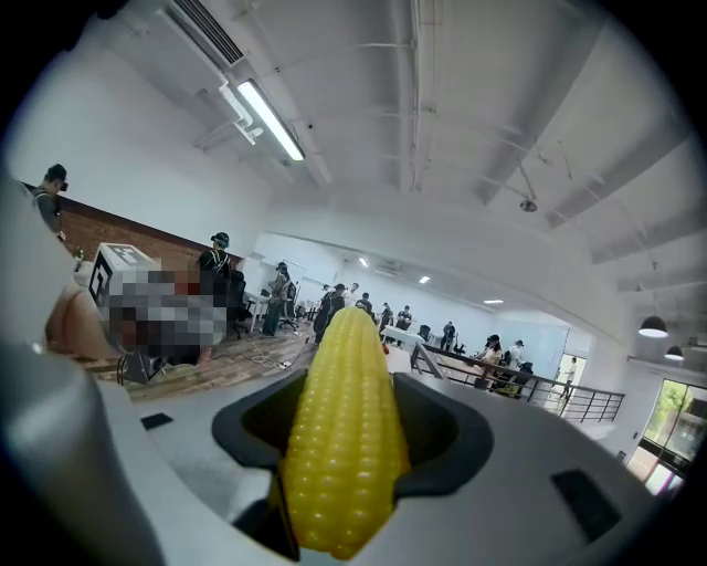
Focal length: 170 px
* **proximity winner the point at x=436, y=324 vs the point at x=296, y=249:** point at x=296, y=249
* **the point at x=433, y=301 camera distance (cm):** 587
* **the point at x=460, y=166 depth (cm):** 183
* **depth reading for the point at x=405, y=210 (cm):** 253
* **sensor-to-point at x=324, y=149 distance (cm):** 212
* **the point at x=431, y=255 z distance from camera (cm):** 241
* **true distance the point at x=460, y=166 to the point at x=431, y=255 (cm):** 141
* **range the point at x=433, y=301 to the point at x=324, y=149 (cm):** 569
